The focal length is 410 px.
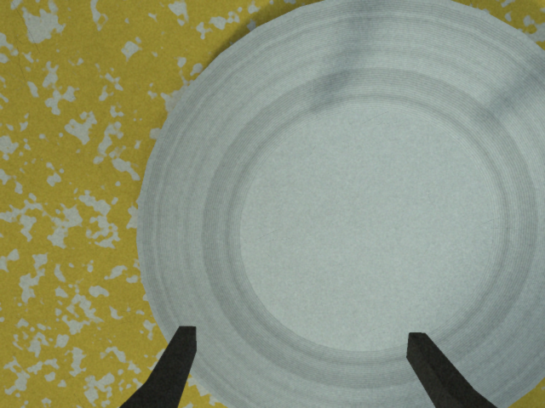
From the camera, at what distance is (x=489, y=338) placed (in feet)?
0.748

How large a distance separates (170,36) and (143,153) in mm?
62

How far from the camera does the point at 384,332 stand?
0.776 ft

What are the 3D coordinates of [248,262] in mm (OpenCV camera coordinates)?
(-14, 33, 229)

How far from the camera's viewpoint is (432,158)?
21.5 cm

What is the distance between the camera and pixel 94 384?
0.252 meters

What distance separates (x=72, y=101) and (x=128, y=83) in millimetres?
31

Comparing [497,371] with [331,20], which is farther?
[497,371]

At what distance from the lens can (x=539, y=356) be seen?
220 mm

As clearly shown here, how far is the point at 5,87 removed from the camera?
0.216 meters

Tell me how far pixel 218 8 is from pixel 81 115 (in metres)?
0.091

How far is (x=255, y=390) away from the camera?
23.0 cm

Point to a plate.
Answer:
(354, 207)

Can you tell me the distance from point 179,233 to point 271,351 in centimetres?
8.6

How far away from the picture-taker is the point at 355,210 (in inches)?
8.73

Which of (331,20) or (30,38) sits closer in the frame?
(331,20)

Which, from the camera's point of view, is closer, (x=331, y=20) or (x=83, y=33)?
(x=331, y=20)

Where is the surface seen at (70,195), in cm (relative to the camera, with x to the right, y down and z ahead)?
(-11.2, -0.4, 22.7)
